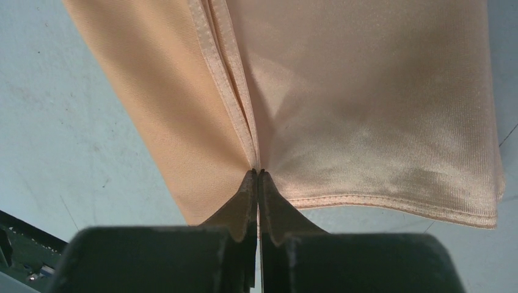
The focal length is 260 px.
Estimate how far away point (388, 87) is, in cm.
11.4
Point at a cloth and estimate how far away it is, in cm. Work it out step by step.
Location: (335, 86)
Opposite edges: (129, 113), (494, 113)
Apparent size = 494 - 129 = 365 px
Actual size ≈ 17.7 cm
Depth = focal length × actual size / apparent size = 260 × 17.7 / 365 = 12.6 cm
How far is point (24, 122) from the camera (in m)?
0.202
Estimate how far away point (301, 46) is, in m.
0.117
